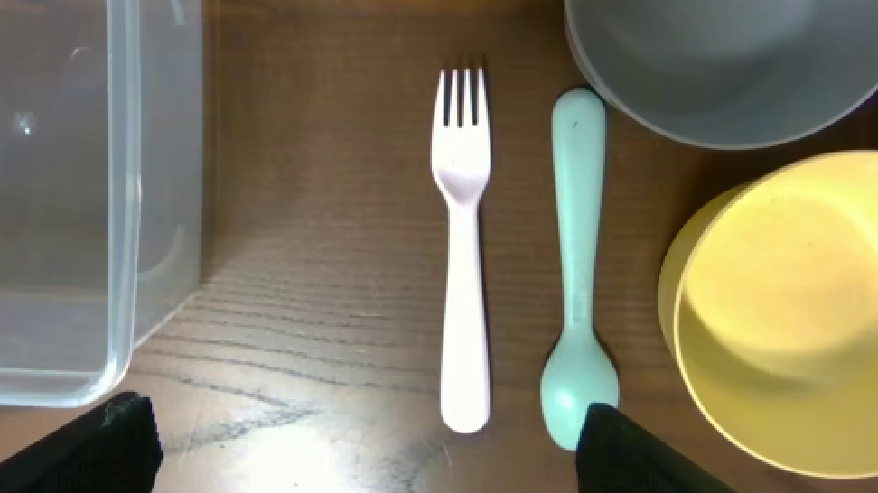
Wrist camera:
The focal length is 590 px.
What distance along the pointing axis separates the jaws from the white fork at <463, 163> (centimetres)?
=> I'd say 17.2 cm.
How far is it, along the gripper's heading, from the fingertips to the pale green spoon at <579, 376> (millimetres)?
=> 139 mm ahead.
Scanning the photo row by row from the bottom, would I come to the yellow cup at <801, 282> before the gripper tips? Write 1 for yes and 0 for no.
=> 0.
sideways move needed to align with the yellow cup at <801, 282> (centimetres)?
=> 18.9 cm to the right, approximately.
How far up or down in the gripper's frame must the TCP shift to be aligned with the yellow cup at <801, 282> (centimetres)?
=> The TCP, moving up or down in the gripper's frame to center on the yellow cup at <801, 282>, needs to go 5.2 cm down.
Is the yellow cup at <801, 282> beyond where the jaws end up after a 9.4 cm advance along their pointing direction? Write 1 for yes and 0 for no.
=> 1
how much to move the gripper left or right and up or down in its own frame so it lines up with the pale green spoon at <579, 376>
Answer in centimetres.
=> You'd move 9.7 cm to the right and 9.5 cm down.
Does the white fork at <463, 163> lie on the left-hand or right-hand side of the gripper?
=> Right, I think.
